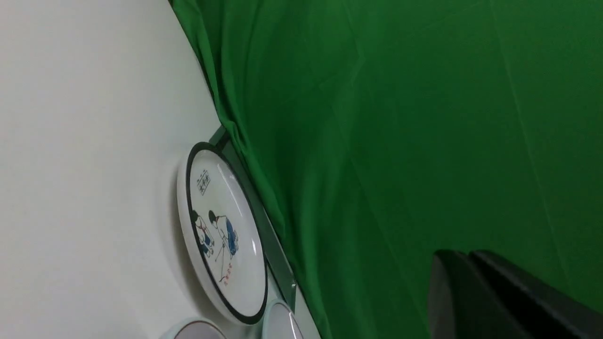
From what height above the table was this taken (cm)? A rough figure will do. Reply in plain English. The camera is at 18 cm.
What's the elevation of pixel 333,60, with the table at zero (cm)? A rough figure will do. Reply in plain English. It's 19 cm up.
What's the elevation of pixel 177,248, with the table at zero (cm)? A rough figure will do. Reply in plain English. It's 0 cm up.
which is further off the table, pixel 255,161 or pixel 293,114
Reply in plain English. It's pixel 293,114.
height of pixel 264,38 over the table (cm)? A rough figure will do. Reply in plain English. It's 11 cm up.
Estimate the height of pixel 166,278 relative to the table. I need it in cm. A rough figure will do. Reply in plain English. Its height is 0 cm.
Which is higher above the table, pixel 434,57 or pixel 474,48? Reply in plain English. Pixel 474,48 is higher.
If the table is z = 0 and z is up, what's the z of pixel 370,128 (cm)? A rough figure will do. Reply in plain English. It's 21 cm up.
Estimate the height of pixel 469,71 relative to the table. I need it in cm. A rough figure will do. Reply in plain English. Its height is 36 cm.
